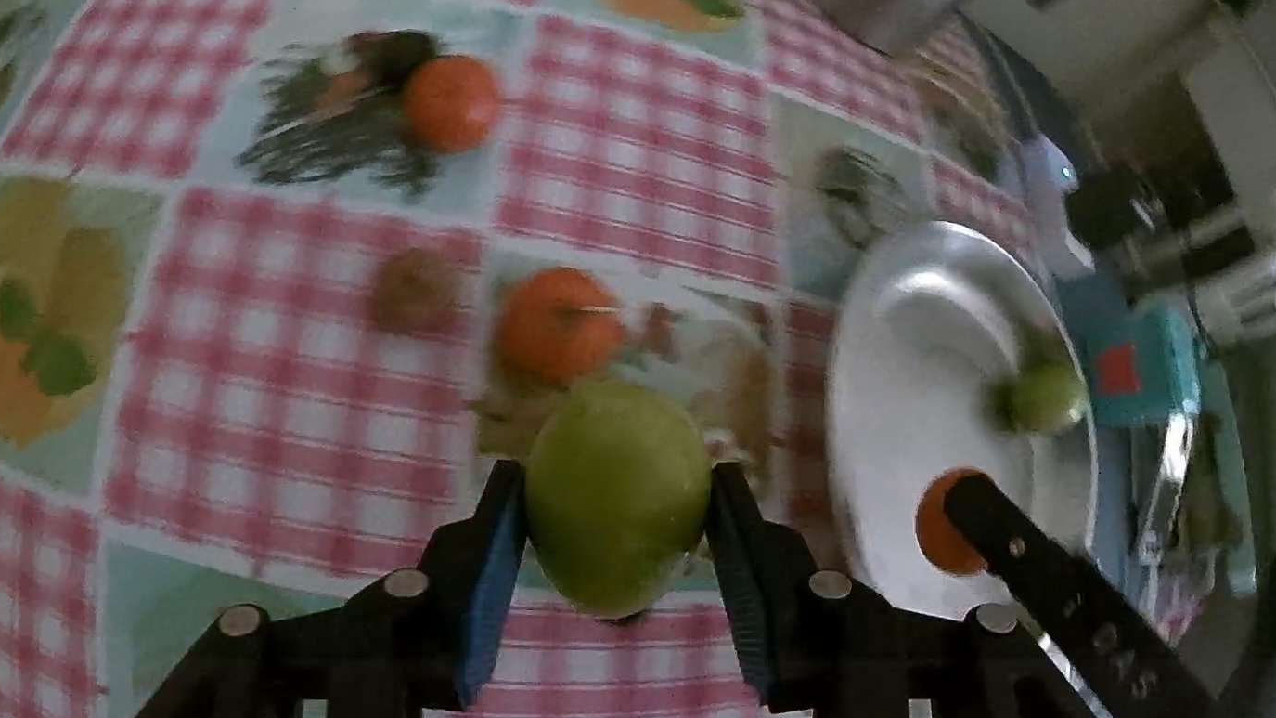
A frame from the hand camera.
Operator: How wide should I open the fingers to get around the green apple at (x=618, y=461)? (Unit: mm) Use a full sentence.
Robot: The real-world width of the green apple at (x=618, y=461) is close to 35 mm.
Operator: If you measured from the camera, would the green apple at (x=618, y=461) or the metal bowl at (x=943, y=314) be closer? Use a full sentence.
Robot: Of the green apple at (x=618, y=461) and the metal bowl at (x=943, y=314), the shallower in depth is the green apple.
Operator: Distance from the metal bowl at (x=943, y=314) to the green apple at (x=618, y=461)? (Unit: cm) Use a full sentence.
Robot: The distance of the green apple at (x=618, y=461) from the metal bowl at (x=943, y=314) is about 24.4 cm.
